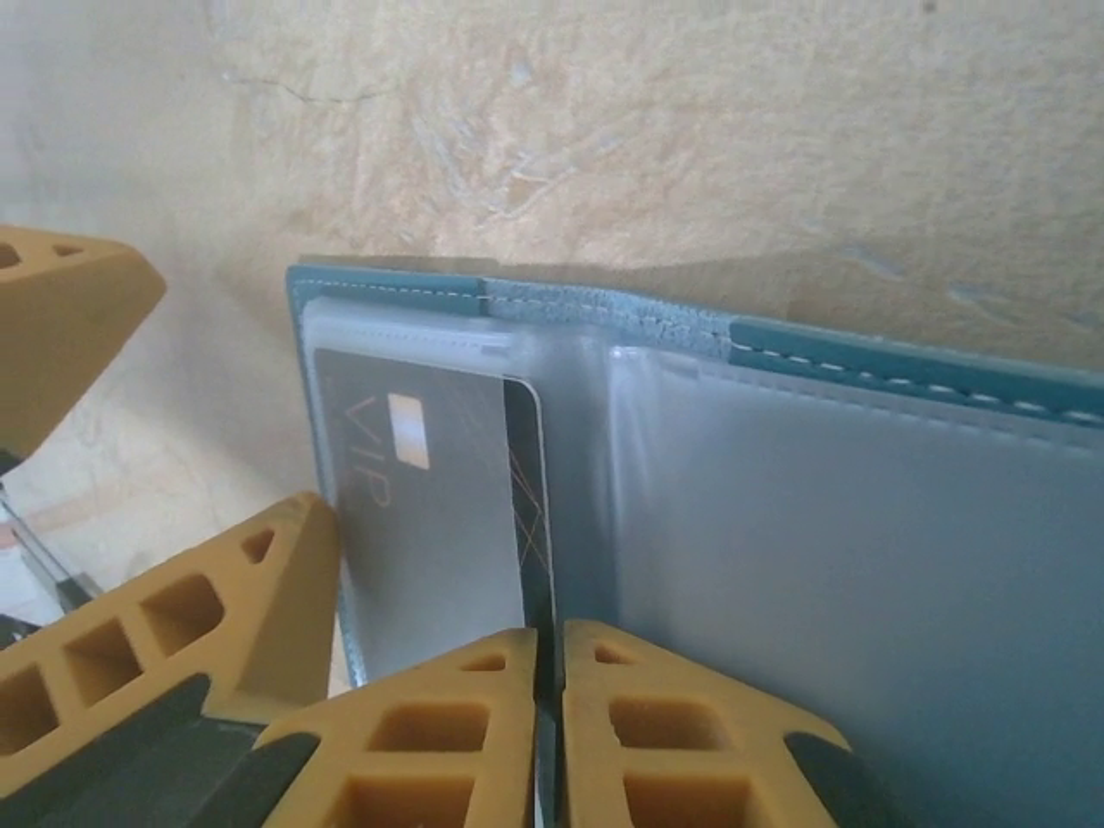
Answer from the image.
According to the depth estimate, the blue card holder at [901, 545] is 6.5 centimeters from the camera.
